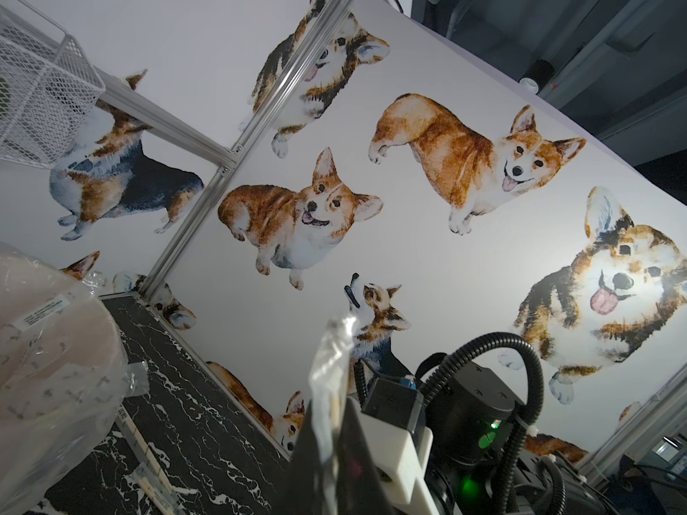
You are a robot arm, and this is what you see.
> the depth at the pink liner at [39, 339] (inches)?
10.8 inches
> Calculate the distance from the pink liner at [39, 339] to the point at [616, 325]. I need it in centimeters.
92.2 centimeters
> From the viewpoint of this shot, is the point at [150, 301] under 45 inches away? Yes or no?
Yes
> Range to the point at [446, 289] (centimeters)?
67.5 centimeters
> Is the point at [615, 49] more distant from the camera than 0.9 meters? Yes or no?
Yes
